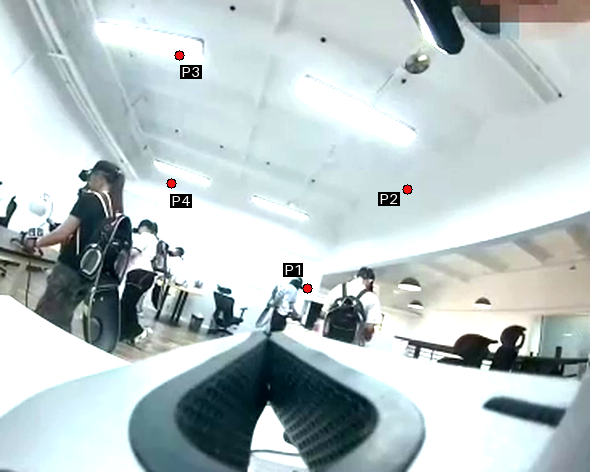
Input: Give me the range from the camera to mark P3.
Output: 2.57m
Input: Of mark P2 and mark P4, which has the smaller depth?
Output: mark P2
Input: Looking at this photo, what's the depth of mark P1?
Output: 5.88m
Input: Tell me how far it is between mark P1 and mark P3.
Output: 5.33m
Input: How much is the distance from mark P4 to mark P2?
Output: 5.10m
